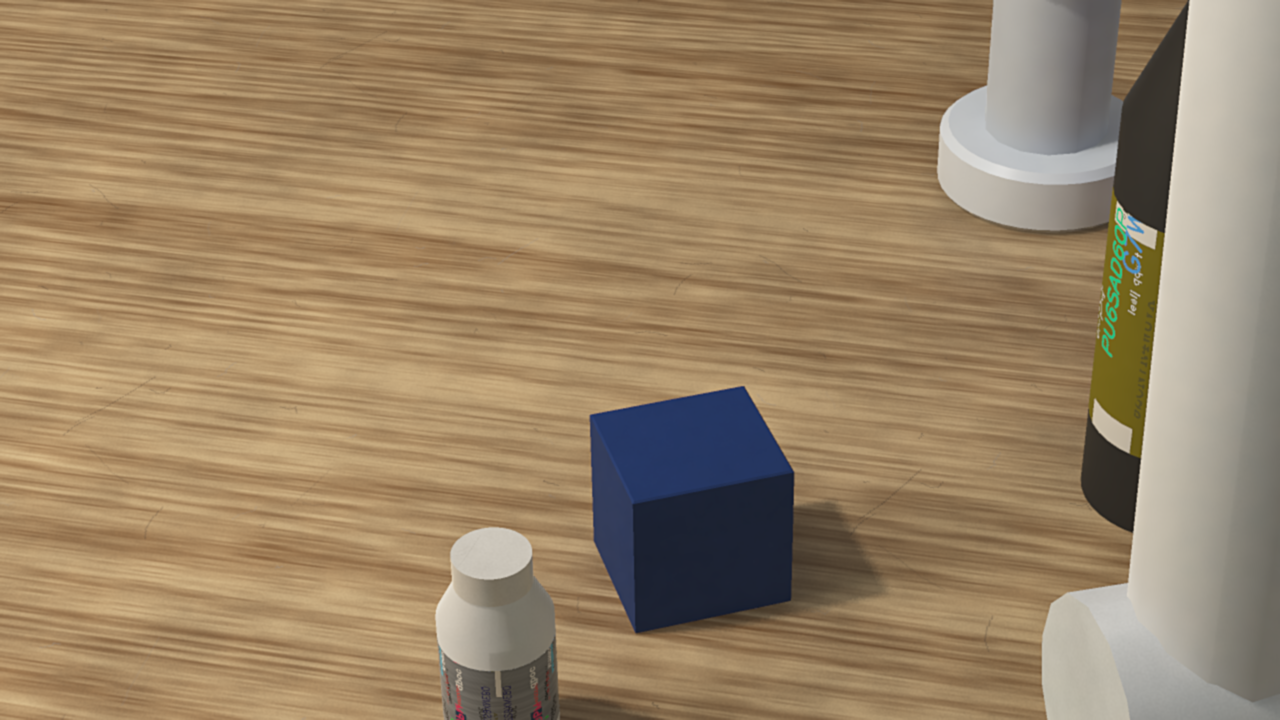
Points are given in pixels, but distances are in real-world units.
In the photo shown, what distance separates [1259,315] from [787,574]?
1.222 ft

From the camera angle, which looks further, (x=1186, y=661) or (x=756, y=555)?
(x=756, y=555)

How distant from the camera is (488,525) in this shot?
41.31 inches

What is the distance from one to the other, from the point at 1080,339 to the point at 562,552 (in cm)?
29.0

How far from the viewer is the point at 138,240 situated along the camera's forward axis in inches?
49.08

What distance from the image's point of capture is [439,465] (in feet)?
3.560

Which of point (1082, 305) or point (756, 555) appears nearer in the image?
point (756, 555)

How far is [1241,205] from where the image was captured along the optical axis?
2.098 ft

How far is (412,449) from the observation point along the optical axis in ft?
3.593

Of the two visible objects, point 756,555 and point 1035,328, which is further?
point 1035,328

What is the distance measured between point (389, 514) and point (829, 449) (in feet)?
0.654

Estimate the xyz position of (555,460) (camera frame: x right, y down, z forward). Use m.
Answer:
(-0.038, 0.045, 1.087)

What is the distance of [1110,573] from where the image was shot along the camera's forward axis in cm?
101.6

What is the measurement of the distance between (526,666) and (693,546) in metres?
0.108

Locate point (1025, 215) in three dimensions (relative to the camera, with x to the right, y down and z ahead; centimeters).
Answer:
(19.6, -7.3, 123.1)

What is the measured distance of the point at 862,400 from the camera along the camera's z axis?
3.678 ft

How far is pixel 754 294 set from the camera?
119.6cm
